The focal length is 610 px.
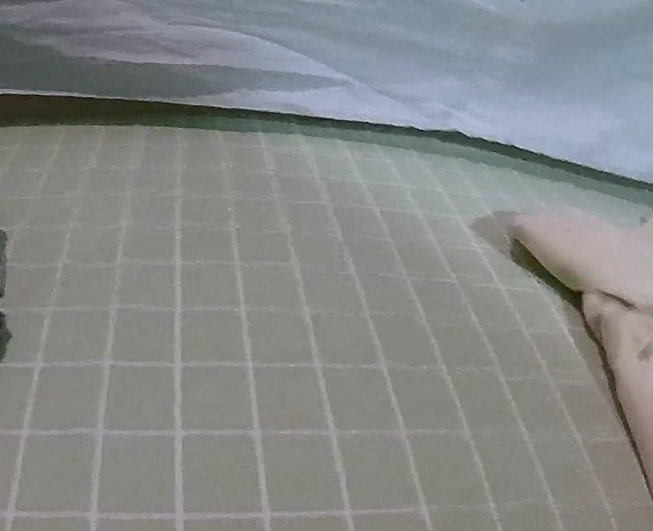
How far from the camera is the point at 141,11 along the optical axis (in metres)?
0.503

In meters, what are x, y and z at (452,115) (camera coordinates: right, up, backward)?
(0.130, 0.156, -0.611)

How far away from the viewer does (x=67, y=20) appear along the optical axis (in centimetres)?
48.9

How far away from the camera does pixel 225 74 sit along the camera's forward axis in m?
0.550

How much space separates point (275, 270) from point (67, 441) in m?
0.182

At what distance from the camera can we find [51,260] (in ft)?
1.231

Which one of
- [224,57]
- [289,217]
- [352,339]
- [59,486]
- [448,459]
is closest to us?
[59,486]

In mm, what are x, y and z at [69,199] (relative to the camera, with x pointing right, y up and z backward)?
(-191, 57, -439)

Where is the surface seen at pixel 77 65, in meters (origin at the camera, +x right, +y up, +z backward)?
(-0.215, 0.194, -0.514)

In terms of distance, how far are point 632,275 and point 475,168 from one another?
20.6 cm

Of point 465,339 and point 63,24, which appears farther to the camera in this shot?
point 63,24

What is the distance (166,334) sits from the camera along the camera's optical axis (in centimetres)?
33.6

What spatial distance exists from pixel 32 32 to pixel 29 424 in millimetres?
384

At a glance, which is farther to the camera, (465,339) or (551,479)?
(465,339)

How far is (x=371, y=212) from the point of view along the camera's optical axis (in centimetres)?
48.9

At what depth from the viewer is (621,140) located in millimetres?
635

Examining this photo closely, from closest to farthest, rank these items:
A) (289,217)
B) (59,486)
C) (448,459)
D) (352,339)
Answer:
(59,486) < (448,459) < (352,339) < (289,217)

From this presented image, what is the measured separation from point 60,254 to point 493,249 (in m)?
0.322

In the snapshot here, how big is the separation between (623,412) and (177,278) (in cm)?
29.8

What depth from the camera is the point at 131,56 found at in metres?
0.522

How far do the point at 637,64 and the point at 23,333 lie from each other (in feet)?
2.107

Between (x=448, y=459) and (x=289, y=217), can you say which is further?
(x=289, y=217)

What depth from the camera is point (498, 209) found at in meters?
0.547
